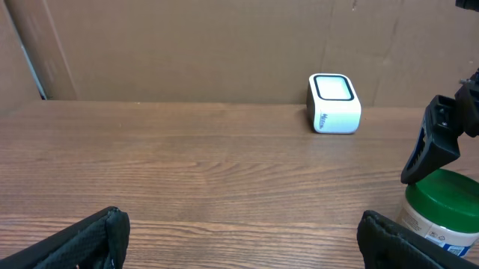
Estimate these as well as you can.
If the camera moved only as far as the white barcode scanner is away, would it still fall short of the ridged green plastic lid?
no

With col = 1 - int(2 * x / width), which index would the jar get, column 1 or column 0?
column 0

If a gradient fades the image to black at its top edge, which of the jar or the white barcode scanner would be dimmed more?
the white barcode scanner

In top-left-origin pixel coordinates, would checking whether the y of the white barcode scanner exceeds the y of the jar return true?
no

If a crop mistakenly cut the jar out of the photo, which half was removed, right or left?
right

